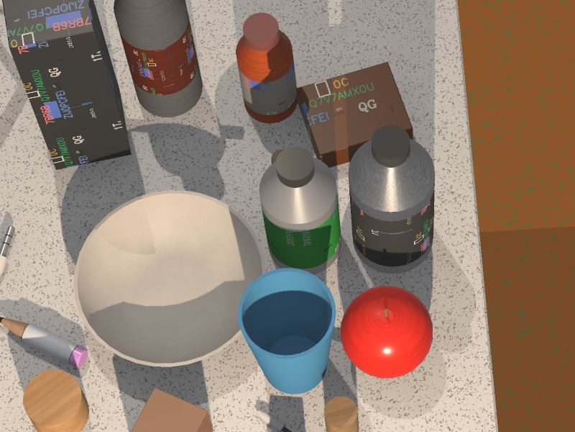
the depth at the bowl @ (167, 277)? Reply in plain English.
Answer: About 154 centimetres.
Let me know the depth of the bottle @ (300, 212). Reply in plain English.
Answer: I'd estimate 144 centimetres.
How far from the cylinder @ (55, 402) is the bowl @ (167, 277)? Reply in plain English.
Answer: Roughly 15 centimetres.
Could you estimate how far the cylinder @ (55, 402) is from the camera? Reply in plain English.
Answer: 146 centimetres or so.
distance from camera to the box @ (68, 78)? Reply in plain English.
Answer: 147 centimetres from the camera.
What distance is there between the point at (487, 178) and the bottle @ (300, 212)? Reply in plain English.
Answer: Roughly 121 centimetres.
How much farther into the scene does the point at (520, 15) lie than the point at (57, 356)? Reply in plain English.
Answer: That's about 123 centimetres.
